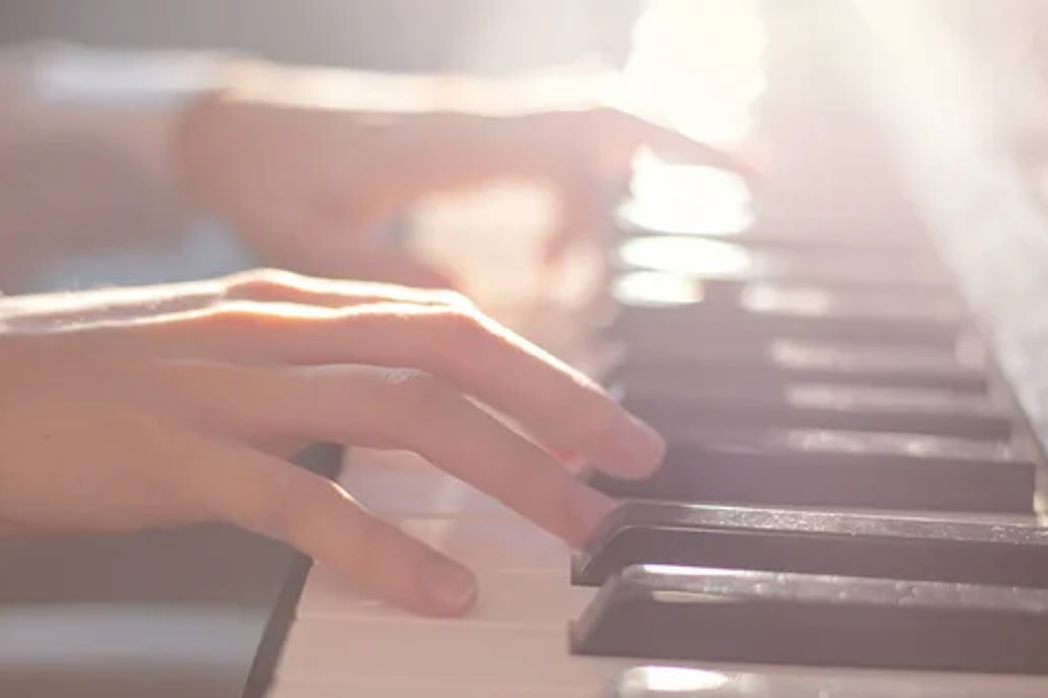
1. What is the real-world size of the black key located at (837, 473) at its longest in cm?
9.2 centimetres
2. What distance separates the black key located at (837, 473) from the camera in cm?
47.2 centimetres
